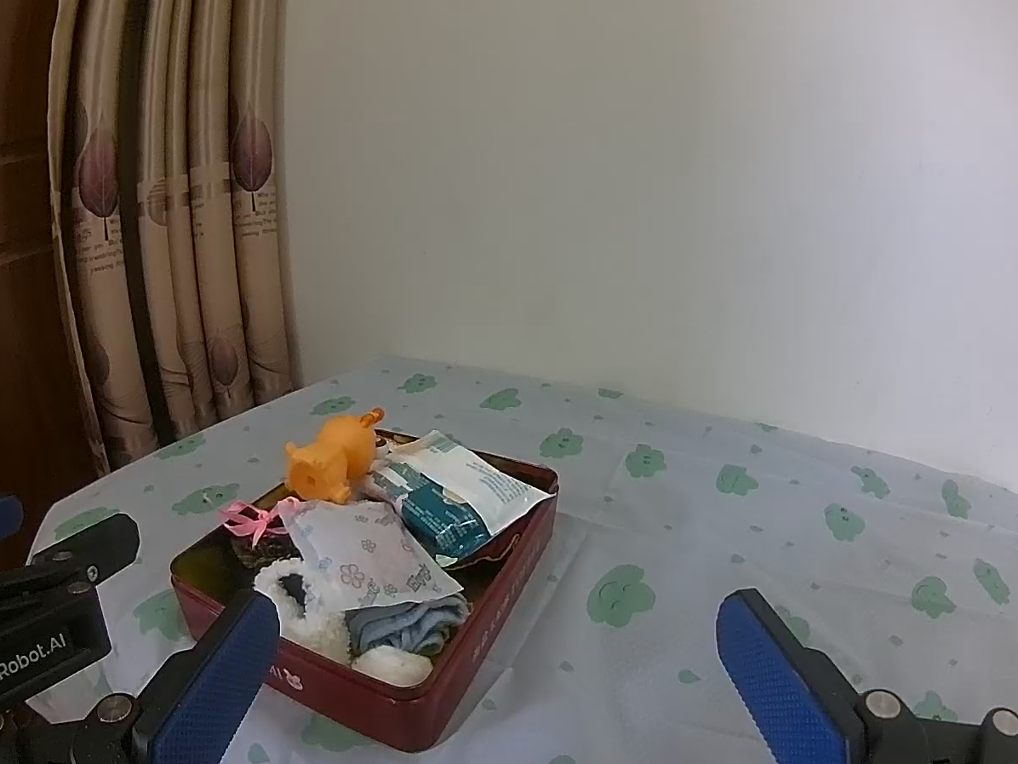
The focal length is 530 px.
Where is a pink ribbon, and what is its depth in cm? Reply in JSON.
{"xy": [251, 519], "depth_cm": 30.1}
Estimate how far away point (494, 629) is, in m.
0.302
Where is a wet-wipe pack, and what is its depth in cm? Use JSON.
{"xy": [460, 498], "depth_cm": 34.3}
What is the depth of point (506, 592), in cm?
30.6
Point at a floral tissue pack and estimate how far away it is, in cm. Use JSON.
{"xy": [366, 554], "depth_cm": 27.9}
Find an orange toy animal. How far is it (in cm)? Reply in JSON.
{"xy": [332, 456], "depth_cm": 33.7}
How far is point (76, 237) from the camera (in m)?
0.545
